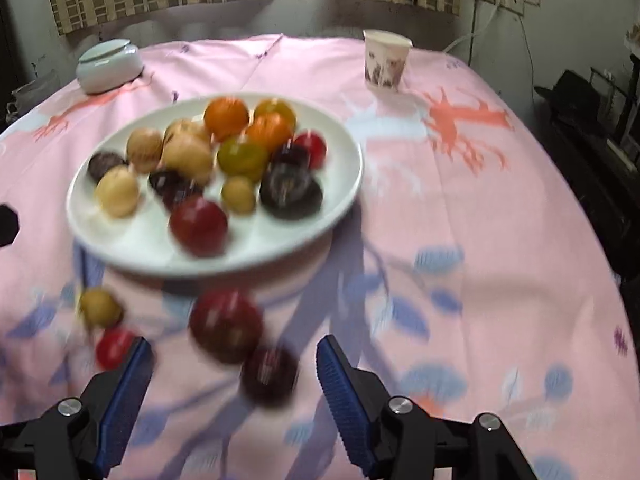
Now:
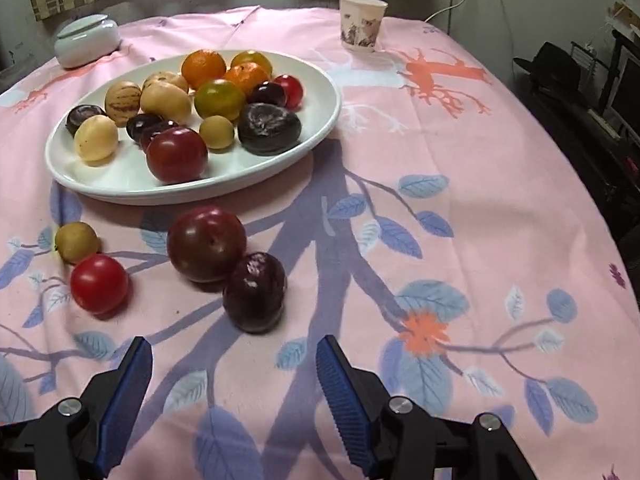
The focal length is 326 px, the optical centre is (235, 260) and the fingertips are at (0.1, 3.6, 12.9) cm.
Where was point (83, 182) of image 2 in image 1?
[105, 242]
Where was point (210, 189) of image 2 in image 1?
[230, 266]
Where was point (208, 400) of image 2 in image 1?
[221, 470]
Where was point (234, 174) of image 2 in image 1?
[254, 252]
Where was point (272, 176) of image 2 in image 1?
[292, 254]
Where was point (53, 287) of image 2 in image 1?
[78, 348]
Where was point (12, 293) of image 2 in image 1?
[37, 347]
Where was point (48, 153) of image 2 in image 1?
[69, 203]
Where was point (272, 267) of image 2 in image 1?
[286, 359]
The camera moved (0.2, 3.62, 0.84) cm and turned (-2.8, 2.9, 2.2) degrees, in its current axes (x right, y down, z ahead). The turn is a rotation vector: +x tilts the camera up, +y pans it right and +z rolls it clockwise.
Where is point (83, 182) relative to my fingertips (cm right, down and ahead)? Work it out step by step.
Match in image 1: (105, 242)
Lens distortion: too large to triangulate
Depth by eye ≈ 22.9 cm
Right of the camera ≈ -11.9 cm
Down from the camera ≈ -6.0 cm
Offset = (right, down, depth) − fingertips = (-11.9, -6.0, 22.9) − (0.1, 3.6, 12.9) = (-12.0, -9.6, 10.0) cm
Would closing now pinch that exact spot? no
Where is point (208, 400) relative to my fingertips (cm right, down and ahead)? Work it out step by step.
Match in image 1: (221, 470)
Lens distortion: too large to triangulate
Depth by eye ≈ 13.7 cm
Right of the camera ≈ -1.2 cm
Down from the camera ≈ 6.3 cm
Offset = (right, down, depth) − fingertips = (-1.2, 6.3, 13.7) − (0.1, 3.6, 12.9) = (-1.3, 2.7, 0.8) cm
Would closing now pinch that exact spot? no
